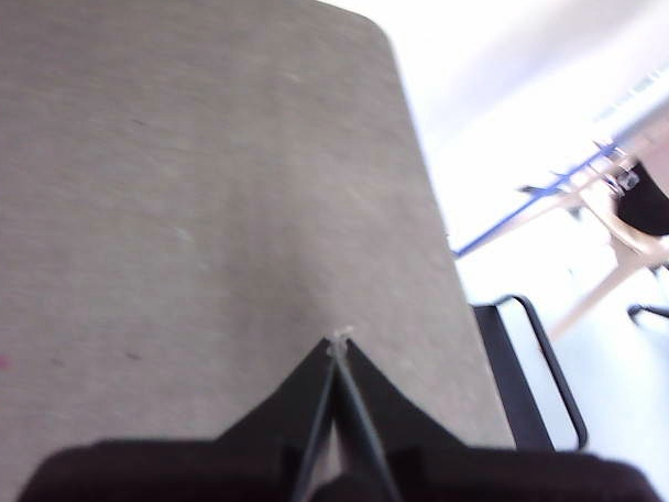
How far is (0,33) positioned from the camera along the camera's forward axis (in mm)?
477

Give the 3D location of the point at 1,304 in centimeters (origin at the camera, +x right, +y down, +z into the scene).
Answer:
(-24.7, 4.0, 37.5)

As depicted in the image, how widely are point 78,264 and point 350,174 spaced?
1.060 ft

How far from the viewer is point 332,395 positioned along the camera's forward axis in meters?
0.112

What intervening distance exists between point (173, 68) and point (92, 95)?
0.326 feet

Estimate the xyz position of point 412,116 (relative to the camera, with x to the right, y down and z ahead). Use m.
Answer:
(0.114, -0.199, 0.730)

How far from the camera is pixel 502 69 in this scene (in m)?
1.008

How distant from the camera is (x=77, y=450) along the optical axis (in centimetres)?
5.7

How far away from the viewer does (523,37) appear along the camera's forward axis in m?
0.948

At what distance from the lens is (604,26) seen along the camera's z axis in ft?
3.292

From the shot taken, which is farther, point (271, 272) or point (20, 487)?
point (271, 272)

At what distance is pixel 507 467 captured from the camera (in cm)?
5.6

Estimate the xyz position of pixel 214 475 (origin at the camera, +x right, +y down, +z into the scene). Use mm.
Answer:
(-13, 24, 54)

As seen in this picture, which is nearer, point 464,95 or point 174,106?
point 174,106

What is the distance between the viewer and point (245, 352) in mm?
446

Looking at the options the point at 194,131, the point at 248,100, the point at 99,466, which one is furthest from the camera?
the point at 248,100

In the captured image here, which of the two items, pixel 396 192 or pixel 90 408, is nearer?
pixel 90 408

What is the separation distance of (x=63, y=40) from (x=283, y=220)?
284 millimetres

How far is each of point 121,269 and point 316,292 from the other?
18.4 cm

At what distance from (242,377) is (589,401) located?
186.0 cm

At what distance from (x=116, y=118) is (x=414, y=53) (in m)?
0.574

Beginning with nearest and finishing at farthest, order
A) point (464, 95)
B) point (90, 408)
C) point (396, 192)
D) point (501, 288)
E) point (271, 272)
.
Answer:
point (90, 408) < point (271, 272) < point (396, 192) < point (464, 95) < point (501, 288)

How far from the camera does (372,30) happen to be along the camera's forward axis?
78.2 centimetres
